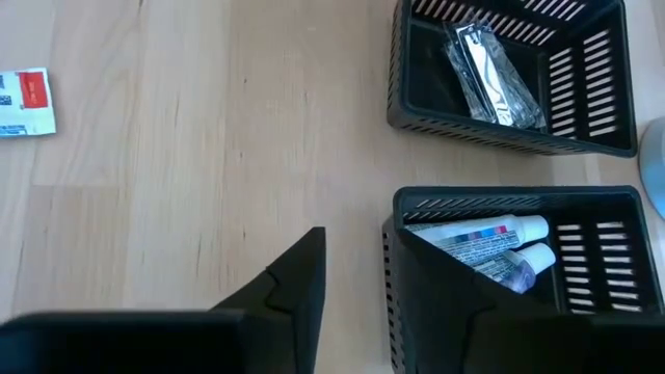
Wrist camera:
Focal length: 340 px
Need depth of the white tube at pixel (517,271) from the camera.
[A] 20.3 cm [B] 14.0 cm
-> A
